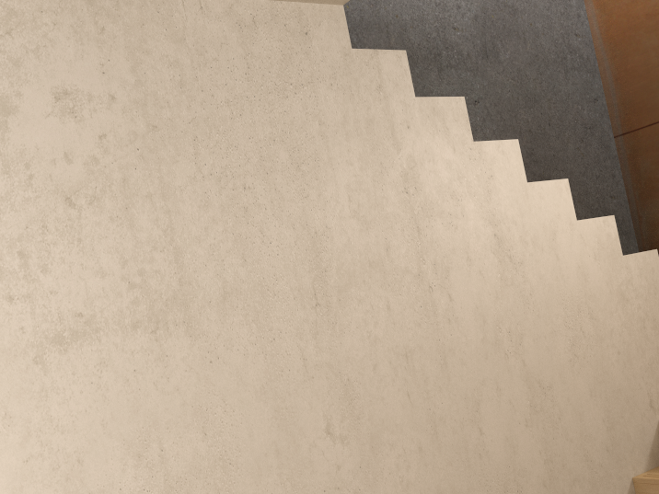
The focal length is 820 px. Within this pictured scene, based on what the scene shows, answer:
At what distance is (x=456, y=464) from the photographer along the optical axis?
112 inches

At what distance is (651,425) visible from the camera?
11.3 ft

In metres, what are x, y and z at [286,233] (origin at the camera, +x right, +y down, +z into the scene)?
(-0.14, -0.04, 2.63)

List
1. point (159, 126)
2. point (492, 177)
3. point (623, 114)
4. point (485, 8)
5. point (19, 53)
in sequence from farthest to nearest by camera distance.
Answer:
point (623, 114)
point (485, 8)
point (492, 177)
point (159, 126)
point (19, 53)

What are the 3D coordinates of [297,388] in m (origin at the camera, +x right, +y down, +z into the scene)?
(-0.10, 0.44, 2.55)

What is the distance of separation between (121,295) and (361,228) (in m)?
0.88

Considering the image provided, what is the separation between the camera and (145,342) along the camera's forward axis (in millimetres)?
2306

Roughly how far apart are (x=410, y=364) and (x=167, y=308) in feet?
2.94

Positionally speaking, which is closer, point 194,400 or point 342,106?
point 194,400

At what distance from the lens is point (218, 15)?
8.63ft

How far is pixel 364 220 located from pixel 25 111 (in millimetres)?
1145

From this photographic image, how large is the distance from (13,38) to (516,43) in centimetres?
311

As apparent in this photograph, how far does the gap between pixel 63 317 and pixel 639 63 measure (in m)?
3.82

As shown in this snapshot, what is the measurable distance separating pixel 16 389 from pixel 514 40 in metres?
3.48

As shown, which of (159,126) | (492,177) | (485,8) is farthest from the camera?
(485,8)

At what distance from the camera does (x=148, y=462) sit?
225 centimetres

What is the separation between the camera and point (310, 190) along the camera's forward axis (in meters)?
2.71

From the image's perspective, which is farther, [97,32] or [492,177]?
[492,177]

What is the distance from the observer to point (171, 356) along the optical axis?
92.1 inches

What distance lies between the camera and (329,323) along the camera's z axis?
8.70 ft

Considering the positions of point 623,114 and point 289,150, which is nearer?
point 289,150

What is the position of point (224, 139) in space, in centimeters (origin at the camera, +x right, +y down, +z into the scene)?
(-33, -34, 256)

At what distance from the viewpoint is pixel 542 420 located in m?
3.10
